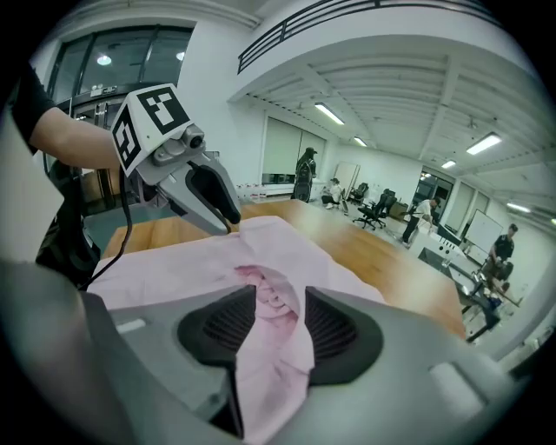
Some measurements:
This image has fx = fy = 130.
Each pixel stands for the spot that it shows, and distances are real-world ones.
**Question:** What's the straight distance from pixel (291, 189) over to pixel (228, 264)? Tell me briefly.
**Answer:** As the crow flies, pixel (291, 189) to pixel (228, 264) is 4.96 meters.

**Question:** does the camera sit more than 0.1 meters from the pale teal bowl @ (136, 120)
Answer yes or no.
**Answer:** The camera can't see the pale teal bowl from here.

**Question:** Is pixel (274, 206) nearer to the point the photo was taken from than pixel (188, 224)? Answer yes or no.
**Answer:** no

